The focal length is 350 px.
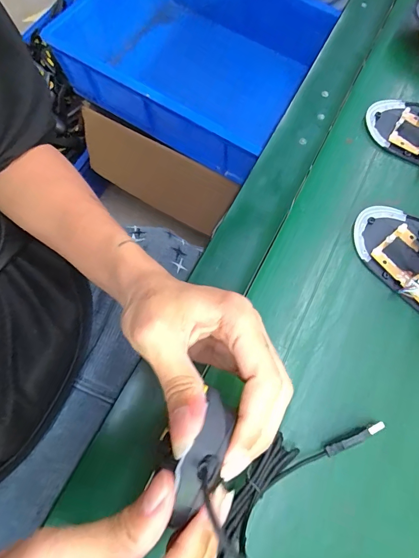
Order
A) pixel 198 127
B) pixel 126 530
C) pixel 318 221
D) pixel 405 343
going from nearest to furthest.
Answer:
pixel 126 530
pixel 405 343
pixel 318 221
pixel 198 127

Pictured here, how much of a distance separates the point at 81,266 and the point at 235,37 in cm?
80.1

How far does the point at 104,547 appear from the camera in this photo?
0.160 metres

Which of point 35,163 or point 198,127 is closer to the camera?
point 35,163

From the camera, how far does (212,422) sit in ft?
0.597

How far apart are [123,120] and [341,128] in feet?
1.791

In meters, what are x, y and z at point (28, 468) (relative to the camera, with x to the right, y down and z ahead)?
(-0.170, 0.178, 0.368)

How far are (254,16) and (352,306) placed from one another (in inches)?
30.25

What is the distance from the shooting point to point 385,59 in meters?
0.365

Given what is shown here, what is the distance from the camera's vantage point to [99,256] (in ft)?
0.861

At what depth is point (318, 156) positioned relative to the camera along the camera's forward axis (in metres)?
0.340

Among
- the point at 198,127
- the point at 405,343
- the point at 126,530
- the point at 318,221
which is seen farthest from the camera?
the point at 198,127

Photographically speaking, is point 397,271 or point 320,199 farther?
point 320,199

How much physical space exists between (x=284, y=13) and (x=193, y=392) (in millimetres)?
841

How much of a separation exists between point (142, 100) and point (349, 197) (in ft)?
1.558

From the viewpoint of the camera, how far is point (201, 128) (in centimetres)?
59.8

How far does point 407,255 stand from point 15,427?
361 millimetres

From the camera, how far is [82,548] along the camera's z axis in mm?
159

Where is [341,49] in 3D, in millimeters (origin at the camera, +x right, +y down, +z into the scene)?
(154, -268, 372)

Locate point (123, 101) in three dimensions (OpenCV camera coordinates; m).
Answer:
(-0.166, -0.349, 0.670)

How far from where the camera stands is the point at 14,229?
336 millimetres

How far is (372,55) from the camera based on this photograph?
368 mm

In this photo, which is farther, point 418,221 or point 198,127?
point 198,127
